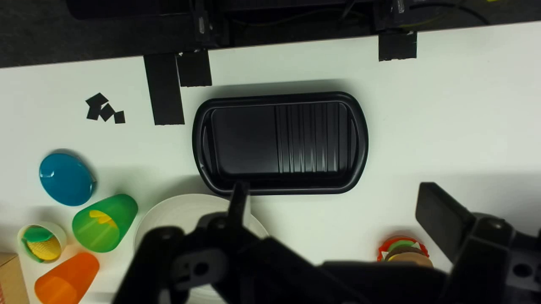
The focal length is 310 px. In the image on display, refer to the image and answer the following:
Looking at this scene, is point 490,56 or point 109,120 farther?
point 109,120

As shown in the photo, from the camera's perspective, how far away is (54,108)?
50.3 centimetres

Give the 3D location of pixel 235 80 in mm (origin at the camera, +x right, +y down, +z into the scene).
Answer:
(-55, -109, 459)

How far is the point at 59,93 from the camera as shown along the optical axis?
1.618ft

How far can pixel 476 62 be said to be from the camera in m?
0.417

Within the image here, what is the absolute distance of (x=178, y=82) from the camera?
0.469 meters

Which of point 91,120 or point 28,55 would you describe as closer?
point 91,120

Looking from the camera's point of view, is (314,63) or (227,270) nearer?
(227,270)

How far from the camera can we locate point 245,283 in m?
0.097

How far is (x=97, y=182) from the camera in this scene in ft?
1.759

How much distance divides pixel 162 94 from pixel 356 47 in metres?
0.296

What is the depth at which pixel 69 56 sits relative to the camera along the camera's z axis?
1275 millimetres

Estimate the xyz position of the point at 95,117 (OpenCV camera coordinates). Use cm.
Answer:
(-28.5, -5.8, 50.0)

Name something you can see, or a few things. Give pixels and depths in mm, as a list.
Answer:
- small cup (42, 241): 527 mm
- blue lid (67, 179): 534 mm

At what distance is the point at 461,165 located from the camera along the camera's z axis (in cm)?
46.2

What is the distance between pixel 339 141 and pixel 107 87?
1.204ft

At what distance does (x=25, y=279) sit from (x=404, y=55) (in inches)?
31.48

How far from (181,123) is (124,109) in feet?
0.303
